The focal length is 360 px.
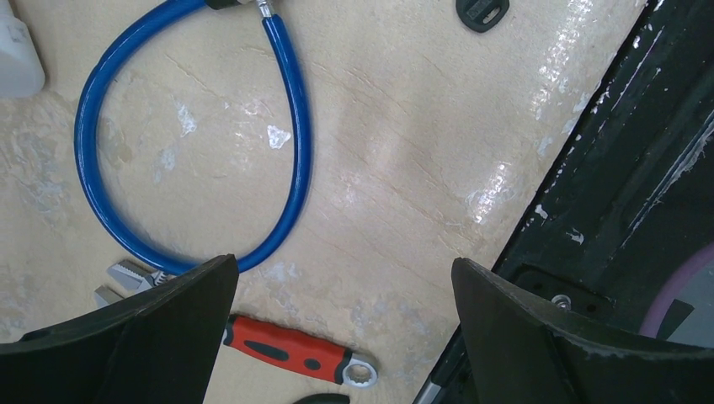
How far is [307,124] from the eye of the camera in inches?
9.62

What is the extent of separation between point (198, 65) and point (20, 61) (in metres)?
0.119

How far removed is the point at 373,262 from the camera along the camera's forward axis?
10.93 inches

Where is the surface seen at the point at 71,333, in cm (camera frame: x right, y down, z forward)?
(-5.8, 2.6, 7.1)

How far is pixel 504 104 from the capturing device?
227 mm

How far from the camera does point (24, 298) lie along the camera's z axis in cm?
34.8

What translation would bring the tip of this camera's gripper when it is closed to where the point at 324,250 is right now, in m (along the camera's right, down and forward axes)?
(-0.021, 0.011, 0.132)

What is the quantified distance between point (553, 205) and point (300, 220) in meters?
0.179

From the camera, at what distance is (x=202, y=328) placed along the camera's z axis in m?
0.114

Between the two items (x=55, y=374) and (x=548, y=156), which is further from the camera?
(x=548, y=156)

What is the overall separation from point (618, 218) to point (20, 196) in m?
0.468

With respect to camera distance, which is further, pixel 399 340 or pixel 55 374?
pixel 399 340

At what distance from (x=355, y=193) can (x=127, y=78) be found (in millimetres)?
184

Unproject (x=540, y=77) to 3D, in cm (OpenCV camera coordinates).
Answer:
(10.9, -7.8, 21.9)

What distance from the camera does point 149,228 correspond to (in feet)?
0.980

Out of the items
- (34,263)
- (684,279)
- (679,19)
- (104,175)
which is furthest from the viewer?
(34,263)

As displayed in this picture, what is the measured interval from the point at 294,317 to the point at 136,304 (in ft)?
0.742

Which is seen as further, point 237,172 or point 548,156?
point 237,172

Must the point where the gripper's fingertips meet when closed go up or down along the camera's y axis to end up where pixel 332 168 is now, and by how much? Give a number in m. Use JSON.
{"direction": "up", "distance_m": 0.050}

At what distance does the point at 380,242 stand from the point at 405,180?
0.051 metres

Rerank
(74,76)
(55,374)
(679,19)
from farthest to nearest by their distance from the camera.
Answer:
(74,76), (679,19), (55,374)

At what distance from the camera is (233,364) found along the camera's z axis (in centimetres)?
33.5

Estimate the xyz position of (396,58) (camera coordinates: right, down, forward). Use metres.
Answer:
(0.021, -0.092, 0.227)

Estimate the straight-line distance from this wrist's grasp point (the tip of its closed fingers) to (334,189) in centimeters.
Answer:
12.1

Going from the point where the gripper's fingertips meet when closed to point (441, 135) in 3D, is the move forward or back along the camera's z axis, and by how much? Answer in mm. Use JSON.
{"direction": "forward", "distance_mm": 91}

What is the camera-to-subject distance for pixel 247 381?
0.340 m

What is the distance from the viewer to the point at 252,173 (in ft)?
0.880
